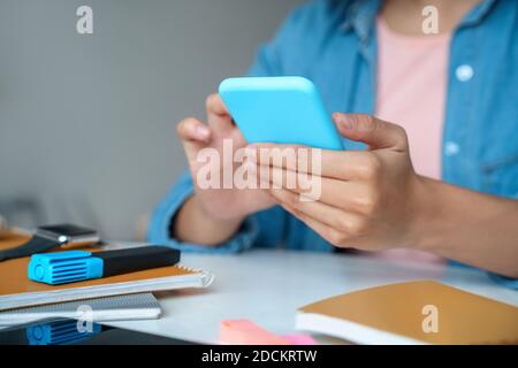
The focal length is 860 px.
In this image, the depth of the blue smartphone at (280, 112) is roughly 62.0 centimetres.
The camera is separated from the spot at pixel (65, 288) by 57.6 centimetres.
Along the camera's viewing axis, the blue marker at (97, 263) is 60.1 centimetres out.
Relative to the camera, the pink sticky note at (248, 334) sits at a depth of 53.3 centimetres.
The blue highlighter cap at (65, 267) has a depth from the camera of 58.8 centimetres.
From the look of it, the spot at pixel (280, 104) is 60.9 centimetres from the camera.
The direct distance between the pink sticky note at (248, 334) and the blue marker at (97, 263) works out to 13.2 centimetres.
From the look of it, the spot at pixel (517, 119) is 88.5 centimetres from the camera.
